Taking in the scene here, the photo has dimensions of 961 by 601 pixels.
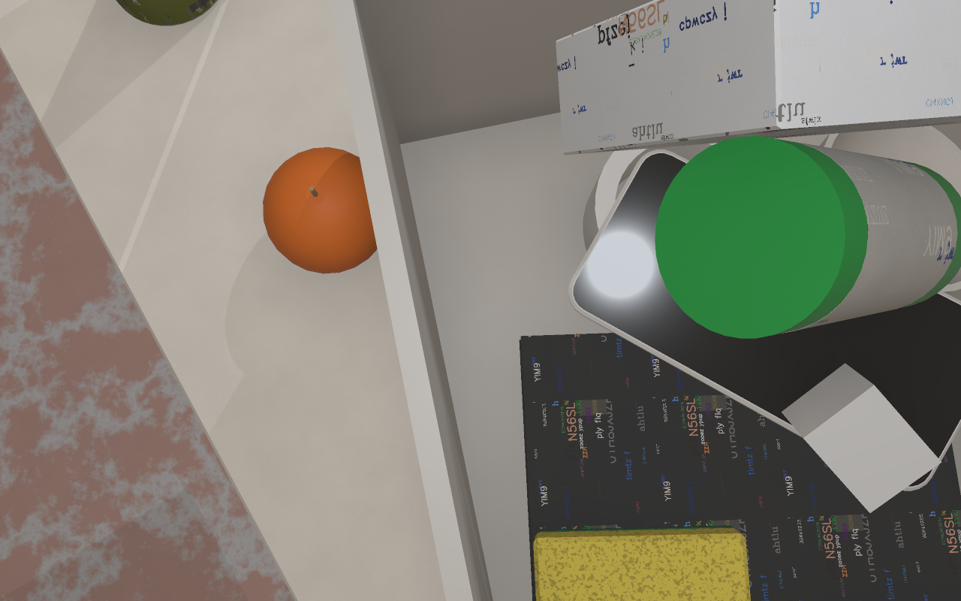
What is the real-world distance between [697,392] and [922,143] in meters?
0.160

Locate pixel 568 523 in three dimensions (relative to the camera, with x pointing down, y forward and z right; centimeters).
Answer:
(11.5, 39.7, 4.5)

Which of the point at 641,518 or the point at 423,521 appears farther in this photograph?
the point at 423,521

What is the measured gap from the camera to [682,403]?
41.3cm

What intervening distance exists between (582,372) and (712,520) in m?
0.101

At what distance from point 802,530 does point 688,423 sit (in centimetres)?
7.8

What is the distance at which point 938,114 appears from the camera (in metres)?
0.184

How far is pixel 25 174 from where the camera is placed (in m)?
1.413

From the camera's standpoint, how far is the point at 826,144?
32.6 centimetres

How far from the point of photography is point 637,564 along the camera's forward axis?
1.122 ft

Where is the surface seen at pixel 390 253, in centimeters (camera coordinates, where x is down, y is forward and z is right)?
(-1.4, 23.6, -2.7)

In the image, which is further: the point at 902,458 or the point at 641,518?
the point at 641,518

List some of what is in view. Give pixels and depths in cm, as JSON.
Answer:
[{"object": "block", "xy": [860, 437], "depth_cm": 27.1}]

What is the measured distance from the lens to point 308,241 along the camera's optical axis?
40.3 centimetres

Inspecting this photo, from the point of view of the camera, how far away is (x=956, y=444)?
0.442 meters

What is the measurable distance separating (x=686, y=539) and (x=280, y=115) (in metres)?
0.333

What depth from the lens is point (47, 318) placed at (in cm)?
137.3

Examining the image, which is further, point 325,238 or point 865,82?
point 325,238
